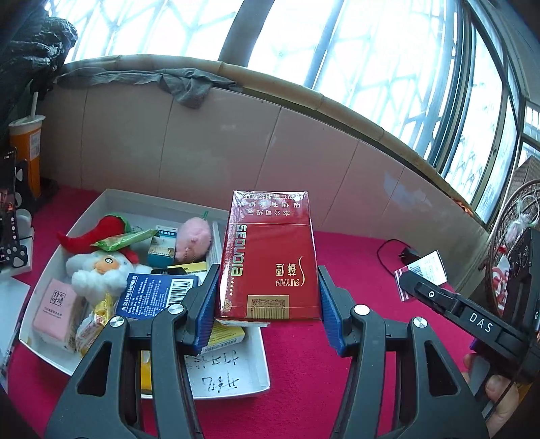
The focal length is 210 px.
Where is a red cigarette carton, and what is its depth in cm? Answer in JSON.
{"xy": [269, 279], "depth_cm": 10.1}
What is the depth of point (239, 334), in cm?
19.6
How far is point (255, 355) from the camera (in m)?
0.180
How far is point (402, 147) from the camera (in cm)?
50.3
